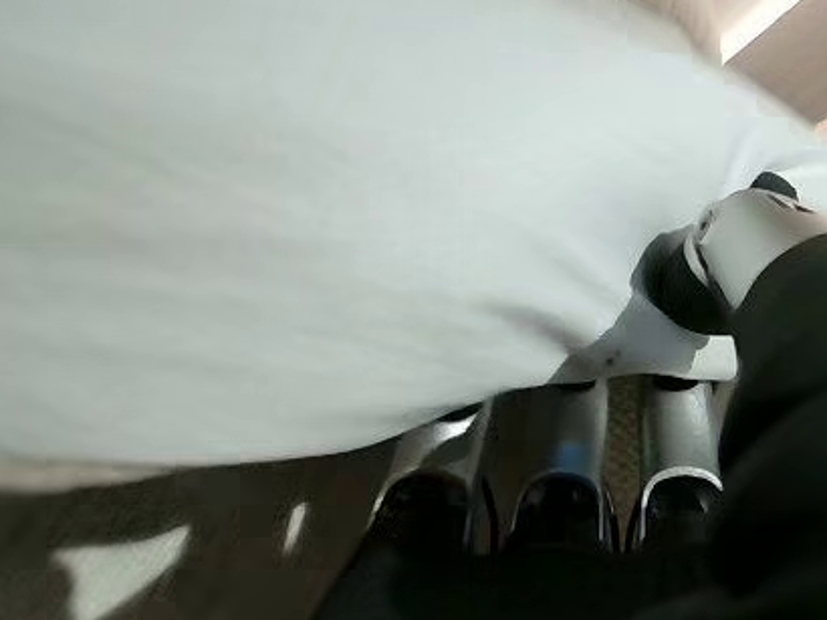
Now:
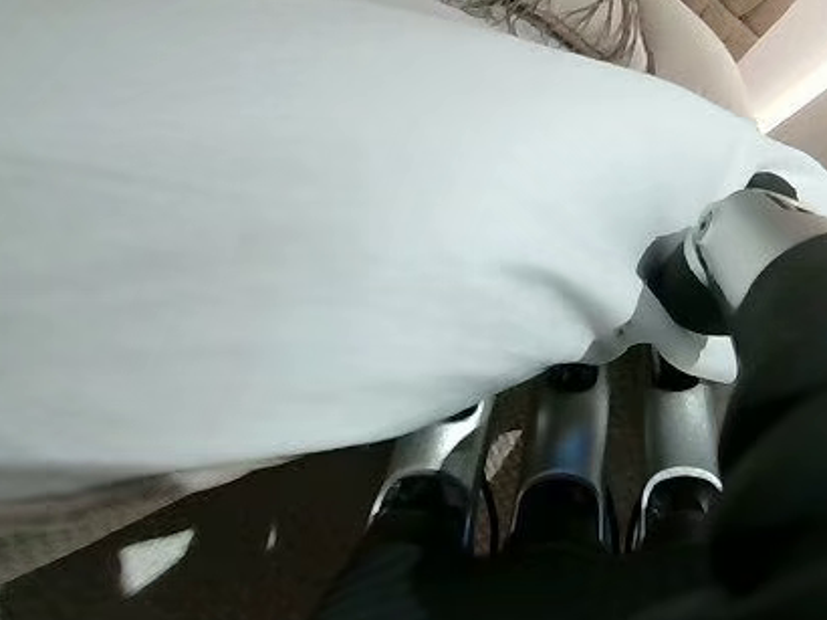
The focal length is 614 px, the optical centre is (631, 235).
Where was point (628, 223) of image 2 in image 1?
moved
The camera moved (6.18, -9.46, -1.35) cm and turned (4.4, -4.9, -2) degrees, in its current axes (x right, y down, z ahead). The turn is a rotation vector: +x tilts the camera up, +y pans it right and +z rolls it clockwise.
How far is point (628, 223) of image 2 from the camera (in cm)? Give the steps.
In image 1: it moved, so can't triangulate
Depth by eye ≈ 11.2 cm
